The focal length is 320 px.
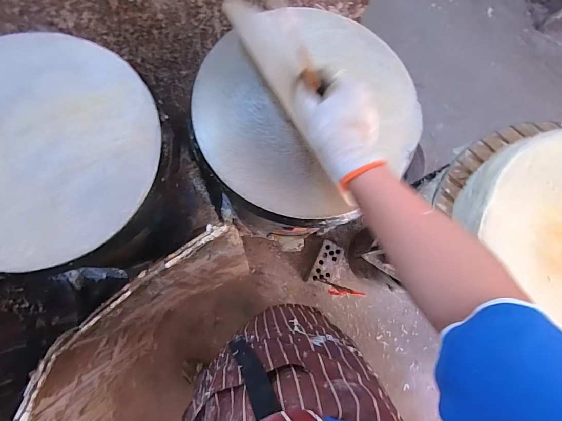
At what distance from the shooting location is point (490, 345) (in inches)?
10.10

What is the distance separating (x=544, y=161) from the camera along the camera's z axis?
525mm

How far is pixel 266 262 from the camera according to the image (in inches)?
54.65

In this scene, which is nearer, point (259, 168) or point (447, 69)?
point (259, 168)

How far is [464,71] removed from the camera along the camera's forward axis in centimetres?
179.8

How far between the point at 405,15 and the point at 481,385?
6.885 ft

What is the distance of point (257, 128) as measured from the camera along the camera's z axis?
526 mm

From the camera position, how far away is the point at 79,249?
466 mm

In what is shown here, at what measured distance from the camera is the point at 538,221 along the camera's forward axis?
518mm

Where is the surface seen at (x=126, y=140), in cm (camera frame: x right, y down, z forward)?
(-24.4, -11.0, 50.4)

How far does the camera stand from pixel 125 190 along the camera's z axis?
1.606 feet

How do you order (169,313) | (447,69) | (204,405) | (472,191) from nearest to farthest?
(204,405) → (472,191) → (169,313) → (447,69)

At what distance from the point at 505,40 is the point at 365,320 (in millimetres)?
1656

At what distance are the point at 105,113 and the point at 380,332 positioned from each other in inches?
49.88

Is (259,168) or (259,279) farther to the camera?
(259,279)

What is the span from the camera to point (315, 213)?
0.512 m

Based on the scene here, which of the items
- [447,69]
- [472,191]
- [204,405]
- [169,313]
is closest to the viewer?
[204,405]

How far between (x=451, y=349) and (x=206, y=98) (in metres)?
0.478

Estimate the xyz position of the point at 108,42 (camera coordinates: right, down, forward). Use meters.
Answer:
(-0.396, -0.384, 0.737)

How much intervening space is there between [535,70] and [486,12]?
0.404m

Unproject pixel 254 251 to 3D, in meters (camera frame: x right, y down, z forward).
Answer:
(-0.115, 0.182, 1.392)

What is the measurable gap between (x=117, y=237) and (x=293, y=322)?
41.2cm

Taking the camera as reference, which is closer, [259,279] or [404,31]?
[259,279]
